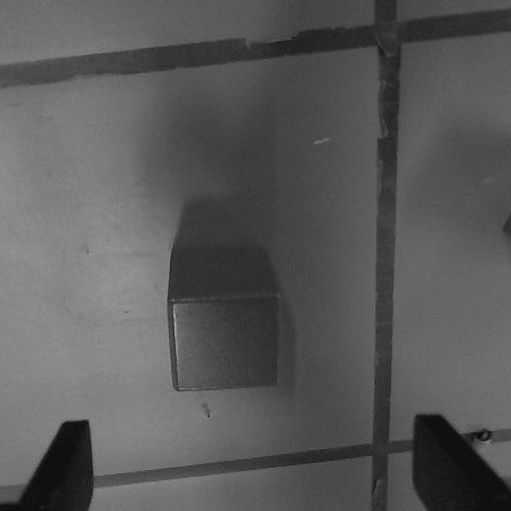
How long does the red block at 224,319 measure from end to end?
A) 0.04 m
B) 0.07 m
B
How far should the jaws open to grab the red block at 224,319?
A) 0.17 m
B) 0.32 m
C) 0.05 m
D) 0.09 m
C
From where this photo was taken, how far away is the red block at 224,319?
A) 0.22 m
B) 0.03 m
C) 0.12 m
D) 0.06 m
A
